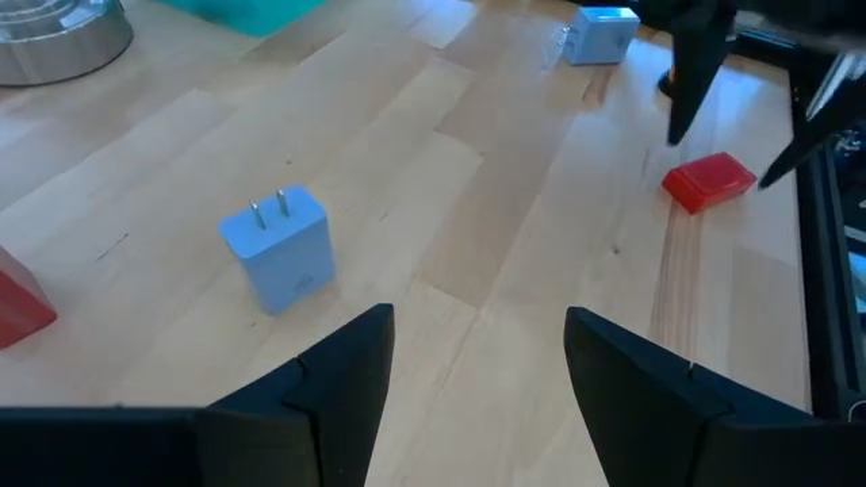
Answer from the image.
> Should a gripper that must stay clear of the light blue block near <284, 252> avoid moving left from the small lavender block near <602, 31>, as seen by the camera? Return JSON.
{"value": "yes"}
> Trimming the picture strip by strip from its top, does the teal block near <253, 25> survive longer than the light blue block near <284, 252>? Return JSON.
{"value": "no"}
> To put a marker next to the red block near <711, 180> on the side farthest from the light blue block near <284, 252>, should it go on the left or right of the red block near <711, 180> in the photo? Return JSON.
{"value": "right"}
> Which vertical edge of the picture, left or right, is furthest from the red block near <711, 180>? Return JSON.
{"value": "left"}
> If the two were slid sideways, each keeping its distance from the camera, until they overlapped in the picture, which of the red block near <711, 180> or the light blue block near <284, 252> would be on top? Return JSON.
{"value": "the light blue block"}
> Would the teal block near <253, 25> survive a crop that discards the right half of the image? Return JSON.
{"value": "yes"}
